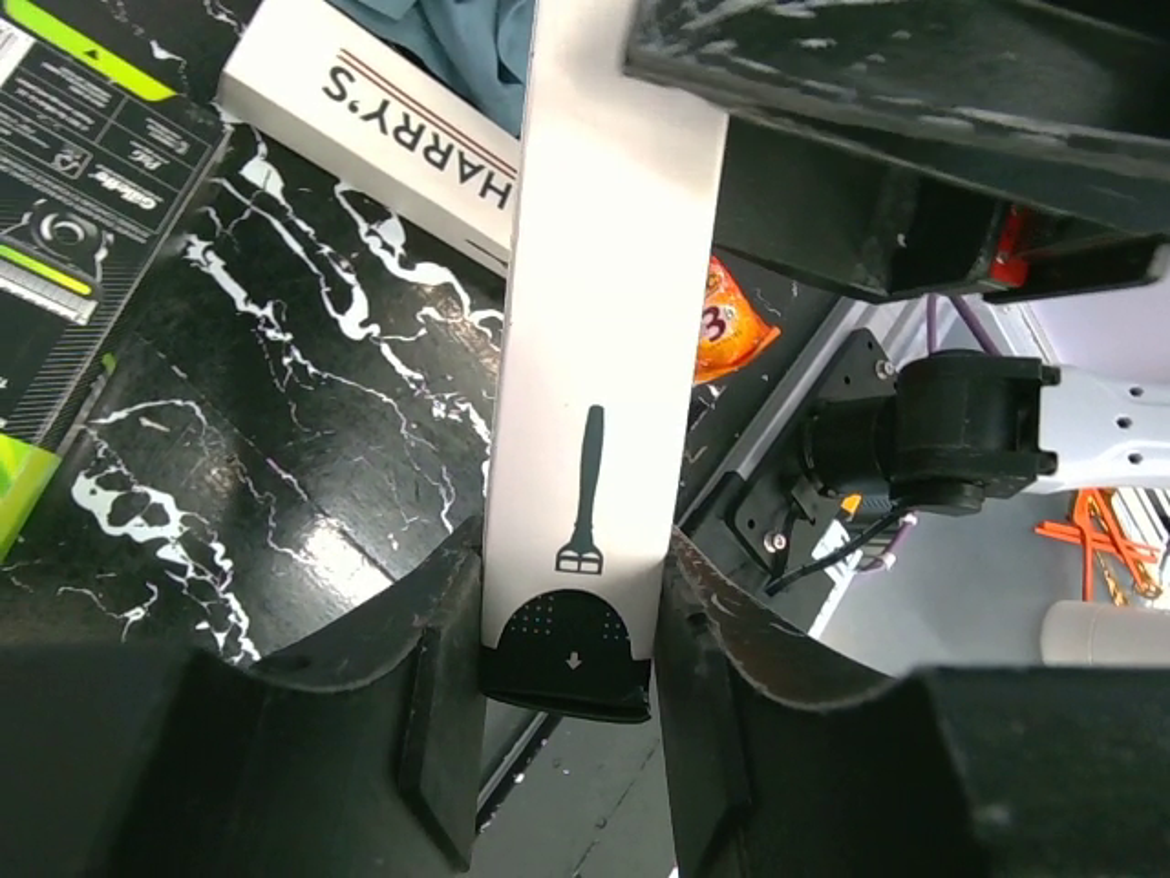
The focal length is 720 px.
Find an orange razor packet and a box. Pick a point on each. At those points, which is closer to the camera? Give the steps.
Orange razor packet: at (733, 337), depth ~ 43.5 cm
Box: at (311, 77), depth ~ 30.8 cm
Compare the depths: 30.8 < 43.5
Closer: box
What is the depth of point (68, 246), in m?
0.241
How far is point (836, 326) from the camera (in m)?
0.523
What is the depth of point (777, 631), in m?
0.090
